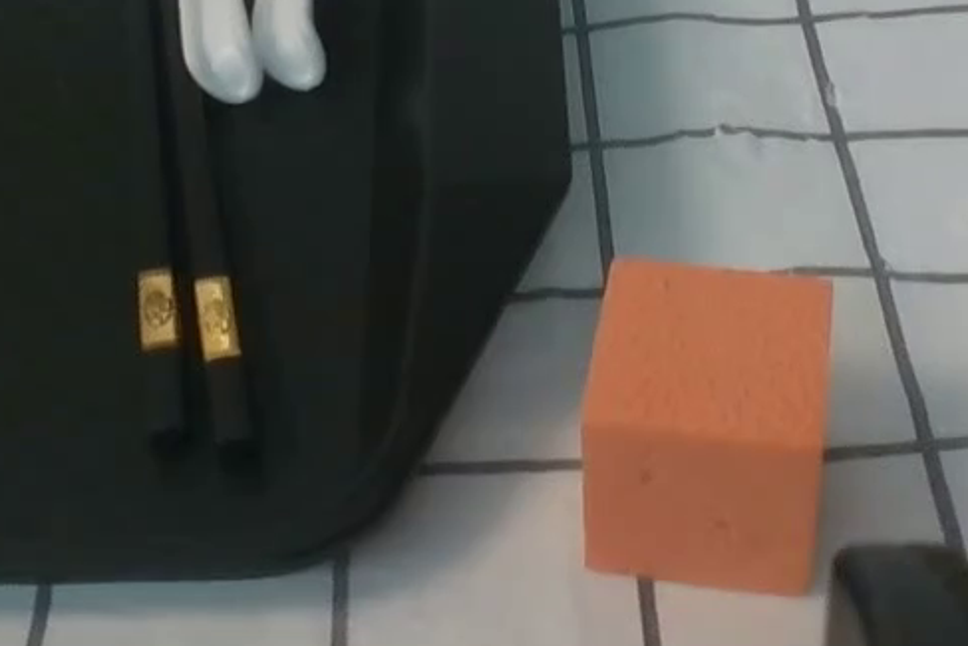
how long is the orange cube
Approximately 4.9 cm.

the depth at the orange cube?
About 26.0 cm.

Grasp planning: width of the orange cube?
That'd be about 3.4 cm.

